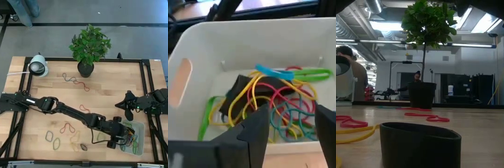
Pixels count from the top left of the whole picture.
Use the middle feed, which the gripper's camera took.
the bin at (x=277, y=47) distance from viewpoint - 204 millimetres
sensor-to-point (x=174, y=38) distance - 283 millimetres
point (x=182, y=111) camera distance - 162 millimetres
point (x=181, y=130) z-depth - 156 millimetres
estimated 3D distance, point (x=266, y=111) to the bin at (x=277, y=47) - 134 millimetres
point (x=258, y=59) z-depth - 224 millimetres
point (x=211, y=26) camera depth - 187 millimetres
